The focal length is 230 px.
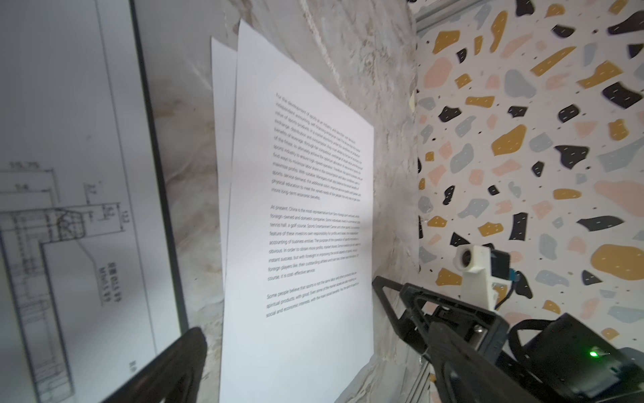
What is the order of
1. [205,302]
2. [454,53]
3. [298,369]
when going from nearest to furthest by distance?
[205,302] < [298,369] < [454,53]

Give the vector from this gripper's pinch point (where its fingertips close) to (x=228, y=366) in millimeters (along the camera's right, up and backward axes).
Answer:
(-56, -42, -51)

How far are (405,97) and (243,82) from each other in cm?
35.8

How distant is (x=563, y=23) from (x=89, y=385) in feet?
2.319

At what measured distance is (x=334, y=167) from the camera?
0.239m

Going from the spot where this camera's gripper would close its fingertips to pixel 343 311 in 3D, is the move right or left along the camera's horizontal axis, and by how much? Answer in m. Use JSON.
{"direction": "right", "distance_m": 0.031}

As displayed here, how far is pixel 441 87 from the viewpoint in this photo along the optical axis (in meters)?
0.504

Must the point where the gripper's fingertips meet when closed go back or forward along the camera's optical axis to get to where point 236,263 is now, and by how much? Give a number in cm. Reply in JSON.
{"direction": "forward", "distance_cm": 5.7}

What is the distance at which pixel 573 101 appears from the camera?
1.288 ft

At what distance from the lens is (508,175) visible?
44.8 cm

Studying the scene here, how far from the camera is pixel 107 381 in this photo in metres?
0.099

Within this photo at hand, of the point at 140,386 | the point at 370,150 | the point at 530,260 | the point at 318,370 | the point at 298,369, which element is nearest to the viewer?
the point at 140,386

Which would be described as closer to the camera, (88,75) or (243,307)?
(88,75)

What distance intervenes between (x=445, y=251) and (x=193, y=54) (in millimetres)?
561

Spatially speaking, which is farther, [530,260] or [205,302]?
[530,260]

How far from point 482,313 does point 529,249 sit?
1.155 ft

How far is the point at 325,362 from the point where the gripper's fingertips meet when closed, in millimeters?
158

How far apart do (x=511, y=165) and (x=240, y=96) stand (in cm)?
52.2

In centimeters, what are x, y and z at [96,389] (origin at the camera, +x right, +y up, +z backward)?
(-9.4, -7.1, -9.6)

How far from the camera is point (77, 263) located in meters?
0.092

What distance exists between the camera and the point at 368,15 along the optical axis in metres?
0.305

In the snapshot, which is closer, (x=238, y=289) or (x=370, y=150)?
(x=238, y=289)

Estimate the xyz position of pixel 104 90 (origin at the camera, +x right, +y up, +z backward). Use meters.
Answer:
(-0.093, 0.050, -0.099)

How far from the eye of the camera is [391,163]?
362 mm

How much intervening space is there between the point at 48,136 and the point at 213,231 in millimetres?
76

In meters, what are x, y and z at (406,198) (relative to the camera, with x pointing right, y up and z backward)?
(0.167, 0.023, -0.421)

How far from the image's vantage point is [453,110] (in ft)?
1.622
